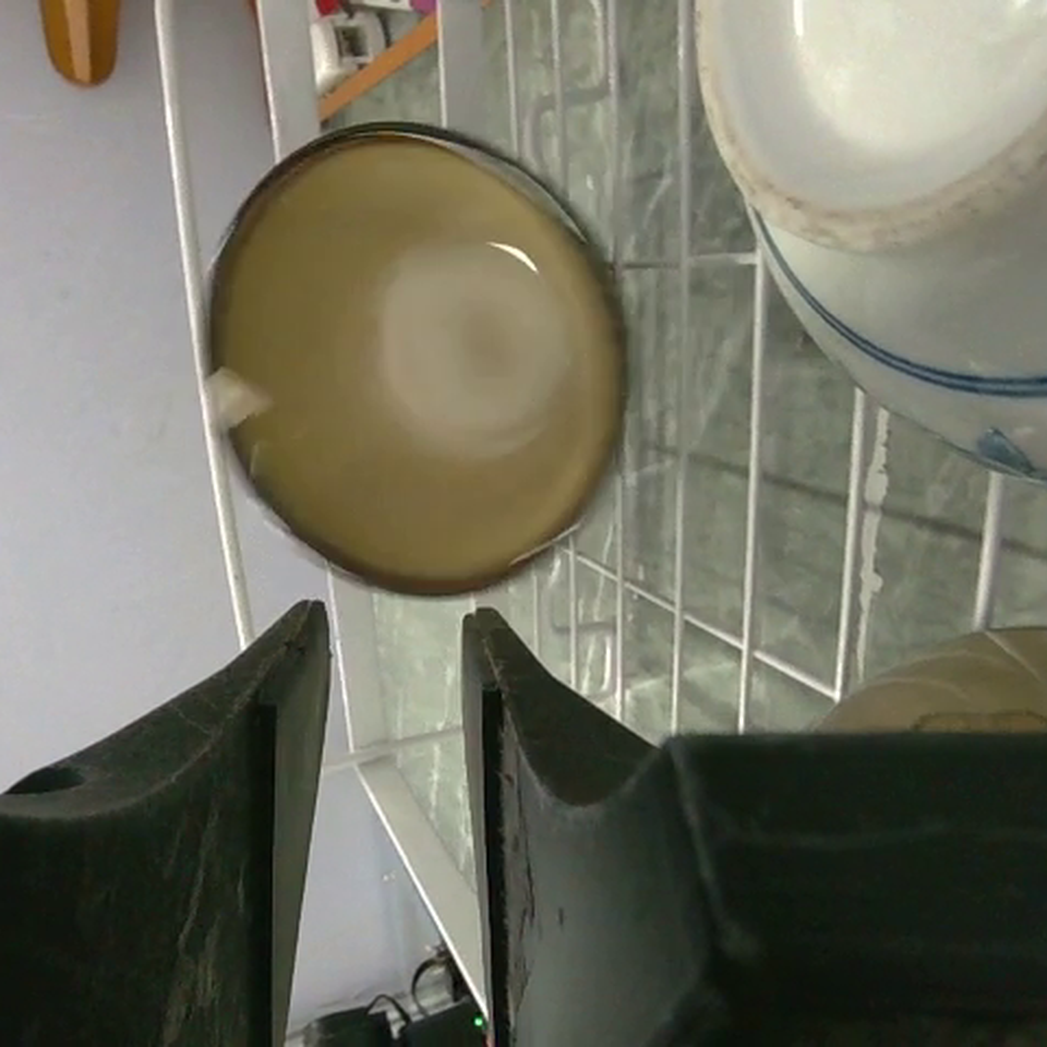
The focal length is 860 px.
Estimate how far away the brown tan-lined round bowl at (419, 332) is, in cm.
18.6
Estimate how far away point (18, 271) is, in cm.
60.0
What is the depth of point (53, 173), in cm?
59.0
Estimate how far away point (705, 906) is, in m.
0.030
